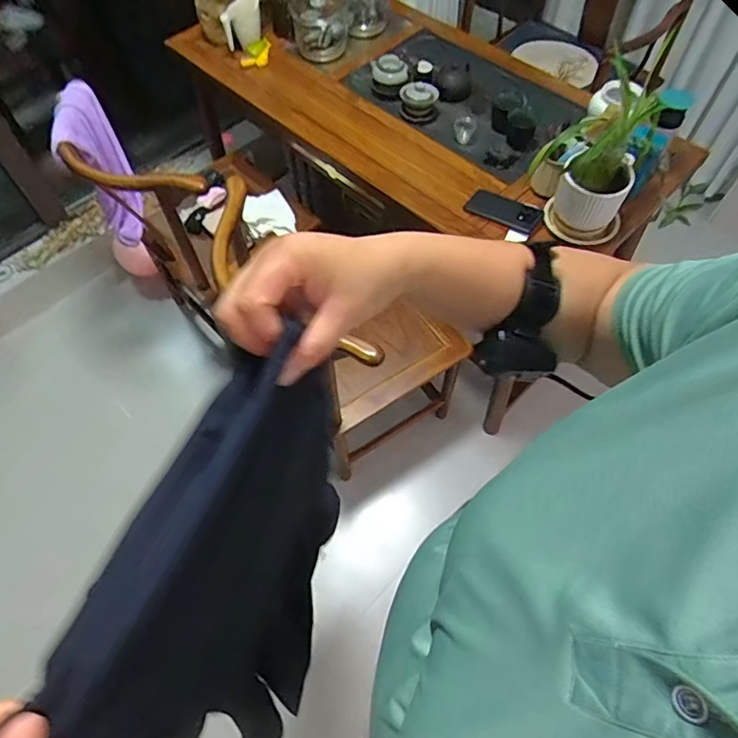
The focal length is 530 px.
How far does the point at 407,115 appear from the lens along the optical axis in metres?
1.383

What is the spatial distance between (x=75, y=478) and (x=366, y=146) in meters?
1.512

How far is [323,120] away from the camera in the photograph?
1355mm

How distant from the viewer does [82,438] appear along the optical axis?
184.3 centimetres

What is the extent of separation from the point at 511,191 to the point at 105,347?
57.41 inches

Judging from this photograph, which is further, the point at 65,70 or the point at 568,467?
the point at 65,70

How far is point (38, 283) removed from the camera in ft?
5.760

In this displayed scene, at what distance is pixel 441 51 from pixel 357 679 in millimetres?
1737

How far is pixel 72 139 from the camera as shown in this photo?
124.0 centimetres

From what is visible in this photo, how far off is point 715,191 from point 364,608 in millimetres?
1897

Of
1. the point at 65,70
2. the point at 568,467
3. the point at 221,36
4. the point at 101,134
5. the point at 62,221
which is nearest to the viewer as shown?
the point at 568,467

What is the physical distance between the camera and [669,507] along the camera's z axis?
0.763ft

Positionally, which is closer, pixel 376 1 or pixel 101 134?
pixel 101 134

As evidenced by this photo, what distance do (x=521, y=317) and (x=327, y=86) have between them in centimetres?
128.7

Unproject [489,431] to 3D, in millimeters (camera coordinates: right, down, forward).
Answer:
(375, 196, 1635)

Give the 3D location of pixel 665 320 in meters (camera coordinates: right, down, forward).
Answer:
(0.192, -0.032, 0.341)

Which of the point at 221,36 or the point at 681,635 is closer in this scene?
the point at 681,635

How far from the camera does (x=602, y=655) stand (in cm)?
21.2

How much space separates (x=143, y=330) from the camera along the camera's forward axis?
1.907 meters

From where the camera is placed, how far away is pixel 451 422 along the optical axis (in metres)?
1.631

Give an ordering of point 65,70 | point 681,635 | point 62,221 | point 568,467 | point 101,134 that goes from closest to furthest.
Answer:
1. point 681,635
2. point 568,467
3. point 101,134
4. point 62,221
5. point 65,70

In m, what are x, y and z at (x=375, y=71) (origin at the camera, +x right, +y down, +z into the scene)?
(0.017, -0.782, 1.389)

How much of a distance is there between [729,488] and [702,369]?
0.069 meters
